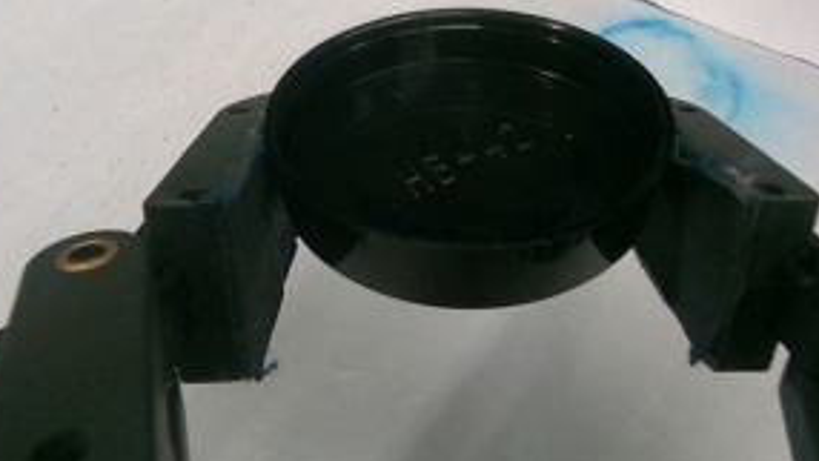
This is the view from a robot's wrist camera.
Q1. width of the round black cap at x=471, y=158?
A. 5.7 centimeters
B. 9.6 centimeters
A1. A

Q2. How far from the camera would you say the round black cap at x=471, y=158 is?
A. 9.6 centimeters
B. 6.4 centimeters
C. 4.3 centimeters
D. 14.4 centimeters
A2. A

